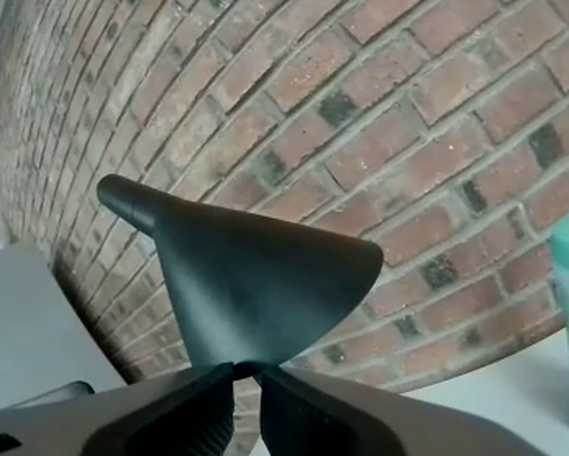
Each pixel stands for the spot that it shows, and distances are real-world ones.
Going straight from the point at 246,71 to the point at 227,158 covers 120 mm.
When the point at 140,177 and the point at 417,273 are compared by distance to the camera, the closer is the point at 417,273.
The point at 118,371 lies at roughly 678 mm from the camera.
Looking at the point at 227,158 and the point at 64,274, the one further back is the point at 64,274.
